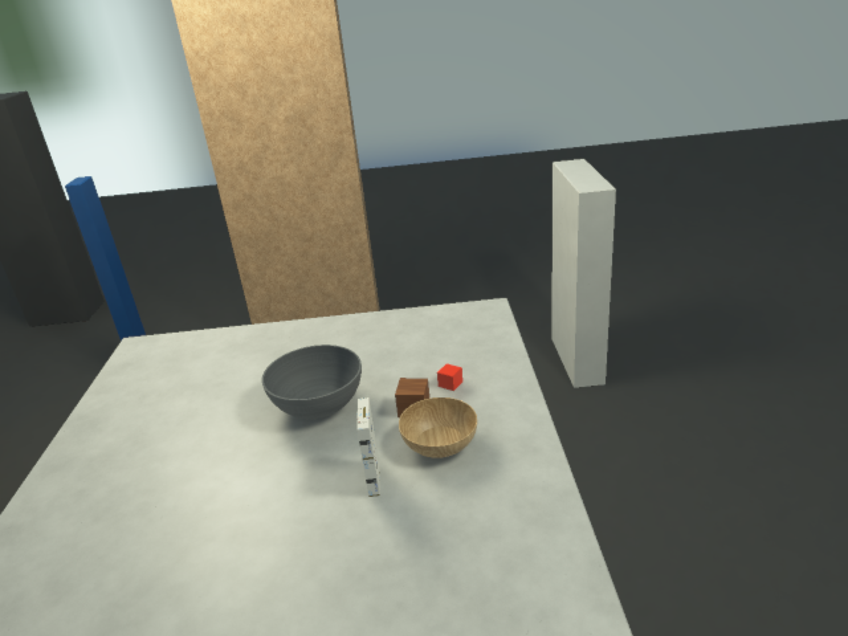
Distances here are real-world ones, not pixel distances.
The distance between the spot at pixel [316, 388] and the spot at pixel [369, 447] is 29.9cm.
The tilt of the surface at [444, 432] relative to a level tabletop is 2°.
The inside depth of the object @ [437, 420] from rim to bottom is 3.9cm.
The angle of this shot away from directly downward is 61°.
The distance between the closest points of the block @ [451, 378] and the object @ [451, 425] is 7.5cm.
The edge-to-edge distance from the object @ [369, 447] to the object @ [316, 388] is 10.1cm.
